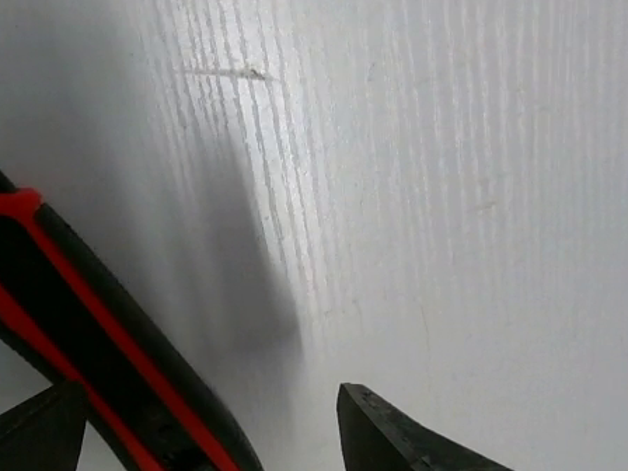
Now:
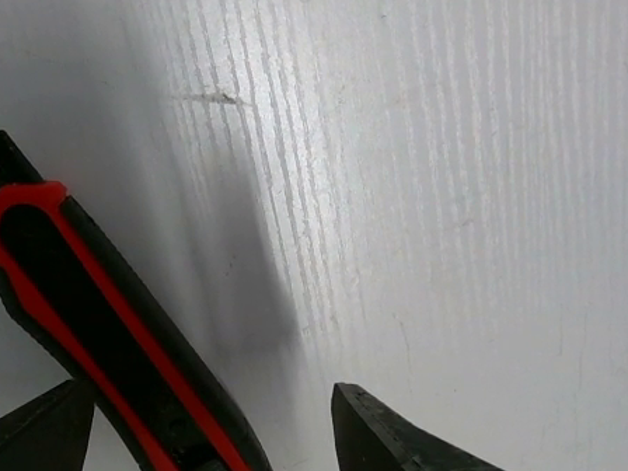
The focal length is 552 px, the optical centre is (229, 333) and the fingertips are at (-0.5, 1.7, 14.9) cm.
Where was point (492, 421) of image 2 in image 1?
[507, 404]
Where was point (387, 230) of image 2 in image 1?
[410, 213]
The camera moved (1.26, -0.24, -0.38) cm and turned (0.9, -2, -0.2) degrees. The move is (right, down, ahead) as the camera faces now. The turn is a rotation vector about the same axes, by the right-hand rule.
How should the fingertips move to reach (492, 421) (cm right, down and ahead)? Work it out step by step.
Match in image 1: (507, 404)
Lens distortion: small
Corrected for the turn = (507, 404) rotated by (-0.9, 2, 0.2) degrees = (532, 415)
Disparity in x = 532 - 492 = 40 px
Pixels from centre = 532 - 229 = 303 px
Depth = (focal length * move right - pixels from centre * move ahead) / disparity = (552 * 1.26 - 303 * (-0.38)) / 40 = (695.52 - (-115.14)) / 40 = 810.66 / 40 = 20.3 cm
Right of the camera = (x - centre x) * depth / focal length = (492 - 229) * 20.3 / 552 = 9.7 cm
Down from the camera = (y - centre y) * depth / focal length = (421 - 333) * 20.3 / 552 = 3.2 cm
Offset = (right, down, depth) - fingertips = (9.7, 3.2, 20.3) - (-0.5, 1.7, 14.9) = (10.2, 1.5, 5.4) cm
Between the fingers? no
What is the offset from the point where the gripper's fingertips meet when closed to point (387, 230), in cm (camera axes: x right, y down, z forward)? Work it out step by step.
Match in image 1: (410, 213)
Lens distortion: small
Corrected for the turn = (410, 213) rotated by (-0.9, 2, 0.2) degrees = (431, 221)
Disparity in x = 431 - 387 = 44 px
Pixels from centre = 431 - 229 = 202 px
Depth = (focal length * move right - pixels from centre * move ahead) / disparity = (552 * 1.26 - 202 * (-0.38)) / 44 = (695.52 - (-76.76)) / 44 = 772.28 / 44 = 17.6 cm
Right of the camera = (x - centre x) * depth / focal length = (387 - 229) * 17.6 / 552 = 5.0 cm
Down from the camera = (y - centre y) * depth / focal length = (230 - 333) * 17.6 / 552 = -3.3 cm
Offset = (right, down, depth) - fingertips = (5.0, -3.3, 17.6) - (-0.5, 1.7, 14.9) = (5.5, -5.0, 2.7) cm
Between the fingers? no
